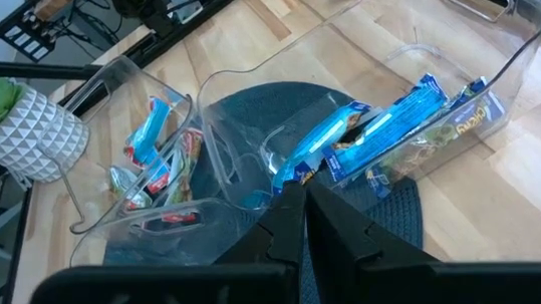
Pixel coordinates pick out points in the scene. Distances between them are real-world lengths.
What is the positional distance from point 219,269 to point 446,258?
266mm

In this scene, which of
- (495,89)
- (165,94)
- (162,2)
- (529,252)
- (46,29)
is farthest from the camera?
(46,29)

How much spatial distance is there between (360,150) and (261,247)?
25.1cm

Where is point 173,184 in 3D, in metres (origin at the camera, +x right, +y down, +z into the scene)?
(-0.115, 0.038, 0.391)

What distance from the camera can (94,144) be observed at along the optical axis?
1.906 ft

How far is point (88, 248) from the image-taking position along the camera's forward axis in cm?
44.8

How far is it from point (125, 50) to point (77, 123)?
18.9 cm

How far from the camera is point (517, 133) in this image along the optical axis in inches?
10.56

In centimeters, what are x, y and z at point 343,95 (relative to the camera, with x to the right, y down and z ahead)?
(8.5, -6.5, 37.5)

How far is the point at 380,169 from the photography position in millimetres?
280

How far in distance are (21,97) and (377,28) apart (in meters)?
0.54

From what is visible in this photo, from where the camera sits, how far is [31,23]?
144.9cm

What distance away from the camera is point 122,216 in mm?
295

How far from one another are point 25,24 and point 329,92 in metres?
1.64

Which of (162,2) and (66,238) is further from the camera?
(162,2)

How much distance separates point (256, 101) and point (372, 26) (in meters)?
0.18

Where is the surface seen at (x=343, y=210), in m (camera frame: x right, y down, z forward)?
(0.019, 0.015, 0.083)

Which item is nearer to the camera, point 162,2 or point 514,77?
point 514,77

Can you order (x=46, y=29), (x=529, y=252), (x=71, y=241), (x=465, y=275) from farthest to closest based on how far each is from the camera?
(x=46, y=29) > (x=71, y=241) > (x=529, y=252) > (x=465, y=275)

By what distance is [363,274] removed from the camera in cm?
5.9

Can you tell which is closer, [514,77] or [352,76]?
[514,77]

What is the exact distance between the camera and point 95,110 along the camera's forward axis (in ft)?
2.11

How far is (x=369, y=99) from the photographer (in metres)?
0.36
